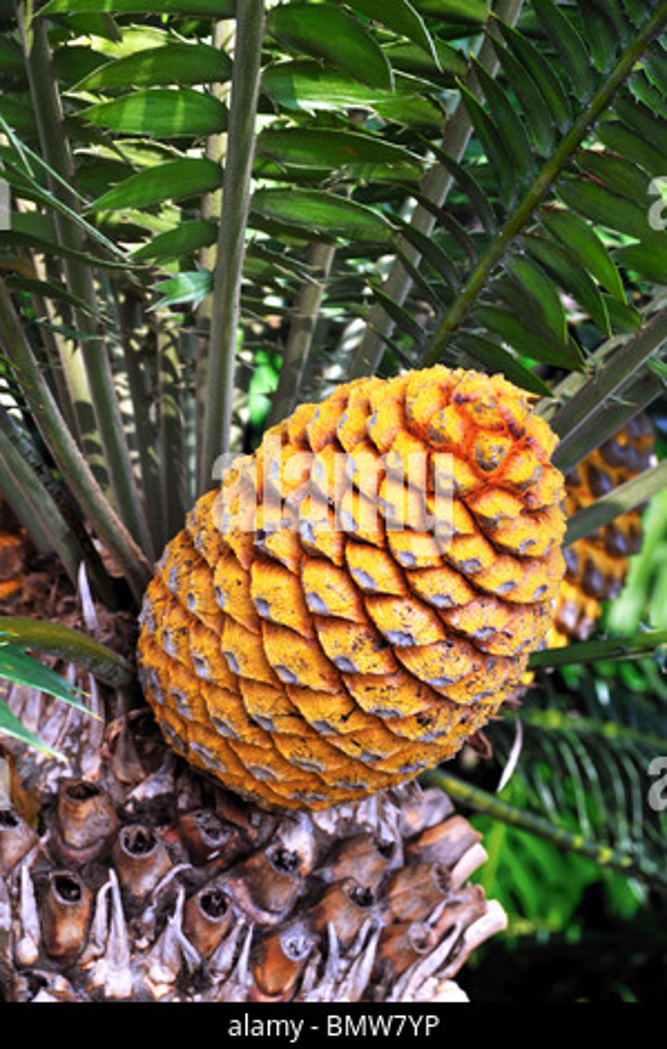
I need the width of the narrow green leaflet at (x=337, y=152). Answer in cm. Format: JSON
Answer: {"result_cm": 2.8}
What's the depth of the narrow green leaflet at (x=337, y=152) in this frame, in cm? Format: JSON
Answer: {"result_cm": 131.0}
